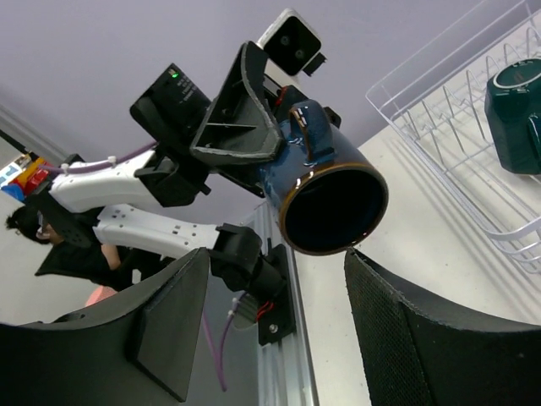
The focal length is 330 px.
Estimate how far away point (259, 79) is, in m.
0.233
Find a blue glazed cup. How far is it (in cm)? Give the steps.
Pixel: (325, 194)
Opposite edges: (282, 149), (361, 240)
Size in the image = sqrt((361 - 282)^2 + (240 - 149)^2) = 121 px
Physical size ≈ 6.8 cm
Distance from the camera = focal length * physical size / size in the image = 330 * 6.8 / 121 = 18.5 cm
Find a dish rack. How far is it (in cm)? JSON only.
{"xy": [442, 126], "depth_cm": 56.8}
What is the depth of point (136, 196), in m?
0.430
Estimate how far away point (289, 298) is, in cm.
53.6
